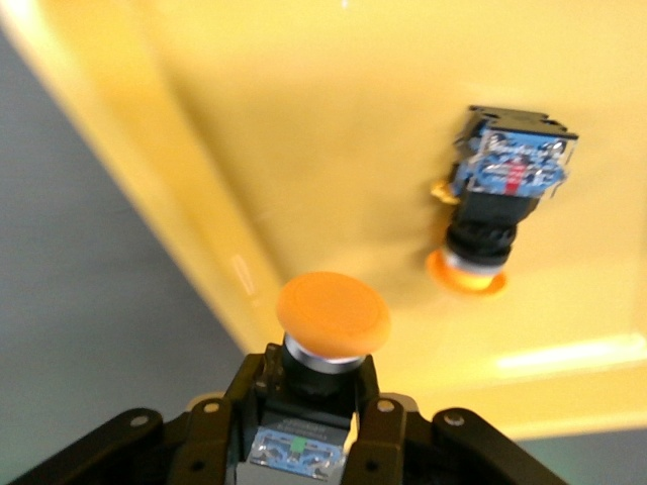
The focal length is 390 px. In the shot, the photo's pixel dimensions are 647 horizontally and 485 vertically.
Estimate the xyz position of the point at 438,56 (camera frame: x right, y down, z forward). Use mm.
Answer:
(43, -72, 150)

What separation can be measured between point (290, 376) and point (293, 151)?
97 mm

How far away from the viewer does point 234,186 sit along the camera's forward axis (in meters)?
0.184

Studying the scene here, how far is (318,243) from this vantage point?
20.5 centimetres

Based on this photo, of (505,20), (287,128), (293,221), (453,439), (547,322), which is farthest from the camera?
(547,322)

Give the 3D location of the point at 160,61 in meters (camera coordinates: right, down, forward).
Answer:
(-0.065, -0.072, 0.152)

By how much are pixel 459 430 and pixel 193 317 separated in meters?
0.193

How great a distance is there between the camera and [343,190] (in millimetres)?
186

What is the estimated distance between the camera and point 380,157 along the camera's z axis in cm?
17.5

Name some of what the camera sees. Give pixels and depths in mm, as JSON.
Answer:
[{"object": "orange-yellow capped button", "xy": [333, 316], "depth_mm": 128}]

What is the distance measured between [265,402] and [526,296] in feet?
0.535

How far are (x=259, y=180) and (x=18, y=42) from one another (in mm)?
111

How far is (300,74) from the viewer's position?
0.511 feet

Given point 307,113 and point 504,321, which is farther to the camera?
point 504,321

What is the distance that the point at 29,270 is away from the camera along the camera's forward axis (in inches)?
9.33

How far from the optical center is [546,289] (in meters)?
0.217

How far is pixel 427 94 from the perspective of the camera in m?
0.158

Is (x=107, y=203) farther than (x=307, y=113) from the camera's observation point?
Yes
